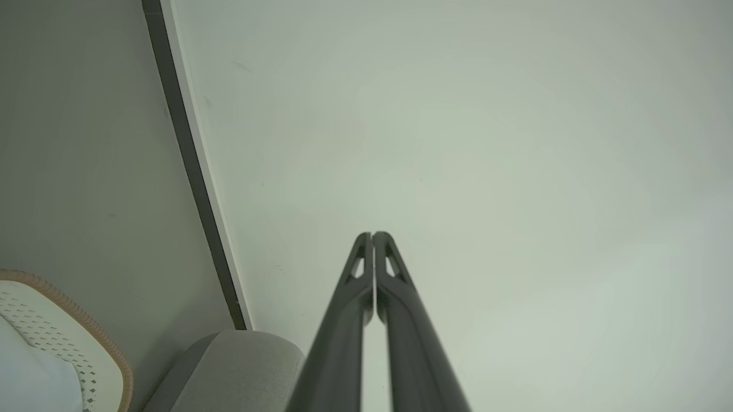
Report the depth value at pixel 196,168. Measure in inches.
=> 28.2 in
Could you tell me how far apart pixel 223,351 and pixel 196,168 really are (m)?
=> 0.468 m
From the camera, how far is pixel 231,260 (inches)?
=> 33.1 in
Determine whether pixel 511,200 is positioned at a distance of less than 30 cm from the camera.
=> no
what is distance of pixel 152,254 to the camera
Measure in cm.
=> 60.8 cm
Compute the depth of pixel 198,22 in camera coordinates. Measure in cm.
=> 56.6 cm
